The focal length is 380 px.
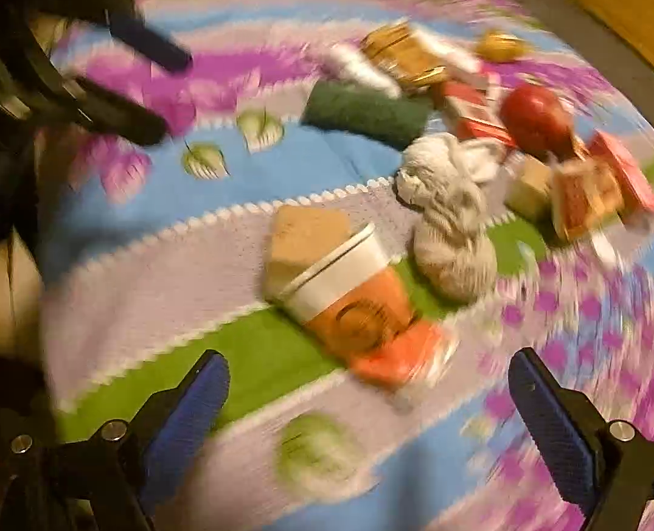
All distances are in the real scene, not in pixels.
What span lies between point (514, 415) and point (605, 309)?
0.460 feet

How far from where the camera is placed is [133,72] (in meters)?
0.258

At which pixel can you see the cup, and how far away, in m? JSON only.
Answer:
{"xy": [351, 295], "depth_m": 0.167}

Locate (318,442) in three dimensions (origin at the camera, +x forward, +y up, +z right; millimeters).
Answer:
(162, -83, -6)

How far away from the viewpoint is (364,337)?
6.78 inches

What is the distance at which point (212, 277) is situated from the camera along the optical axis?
0.194 meters

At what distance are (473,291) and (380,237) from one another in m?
0.067

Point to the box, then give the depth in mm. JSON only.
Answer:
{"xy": [302, 235], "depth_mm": 184}

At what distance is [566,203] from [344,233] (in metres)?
0.184

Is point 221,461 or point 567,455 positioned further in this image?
point 221,461

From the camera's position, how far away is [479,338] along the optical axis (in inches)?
8.26

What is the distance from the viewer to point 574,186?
0.789ft

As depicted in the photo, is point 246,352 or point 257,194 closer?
point 246,352

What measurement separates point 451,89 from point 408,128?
8.7 cm

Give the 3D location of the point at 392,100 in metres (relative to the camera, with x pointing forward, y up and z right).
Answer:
(0.274, 0.131, 0.050)

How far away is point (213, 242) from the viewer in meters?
0.204

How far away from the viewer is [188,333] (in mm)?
176

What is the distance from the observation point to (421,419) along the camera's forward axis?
178 millimetres

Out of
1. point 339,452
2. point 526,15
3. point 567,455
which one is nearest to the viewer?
point 567,455
